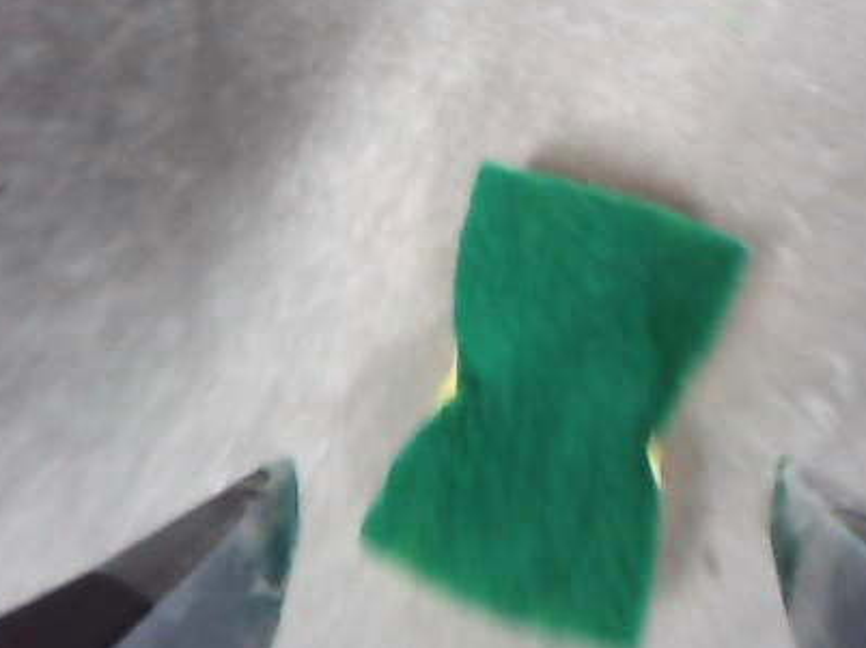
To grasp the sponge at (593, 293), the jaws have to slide right.
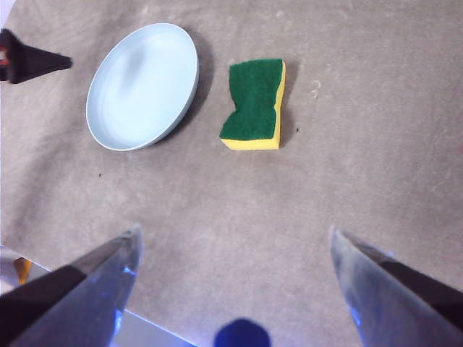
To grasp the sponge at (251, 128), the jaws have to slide right.
